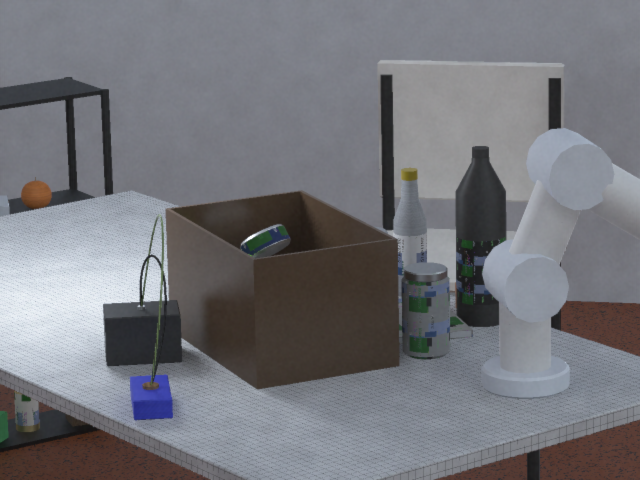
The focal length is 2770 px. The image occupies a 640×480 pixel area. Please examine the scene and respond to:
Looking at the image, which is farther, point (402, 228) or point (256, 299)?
point (402, 228)

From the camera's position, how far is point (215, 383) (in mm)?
4561

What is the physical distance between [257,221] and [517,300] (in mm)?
644

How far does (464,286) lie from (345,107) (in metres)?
2.56

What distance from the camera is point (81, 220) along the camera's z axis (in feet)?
18.40

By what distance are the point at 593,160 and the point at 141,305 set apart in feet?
2.72

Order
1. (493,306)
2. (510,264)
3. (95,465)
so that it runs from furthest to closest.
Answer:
(95,465), (493,306), (510,264)

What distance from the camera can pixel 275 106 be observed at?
7.39 meters

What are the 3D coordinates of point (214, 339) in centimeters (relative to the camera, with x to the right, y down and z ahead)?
(-17.8, 16.8, 467.0)

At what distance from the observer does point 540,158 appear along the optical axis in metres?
4.42

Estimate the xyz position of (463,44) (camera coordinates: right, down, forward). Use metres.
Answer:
(0.375, -0.511, 7.241)

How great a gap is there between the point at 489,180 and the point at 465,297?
0.21 metres

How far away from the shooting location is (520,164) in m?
6.23

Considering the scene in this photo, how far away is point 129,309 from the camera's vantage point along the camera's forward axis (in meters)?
4.69

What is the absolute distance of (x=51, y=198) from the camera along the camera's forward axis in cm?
636.7

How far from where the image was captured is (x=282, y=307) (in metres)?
4.51

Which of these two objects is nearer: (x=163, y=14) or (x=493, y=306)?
(x=493, y=306)
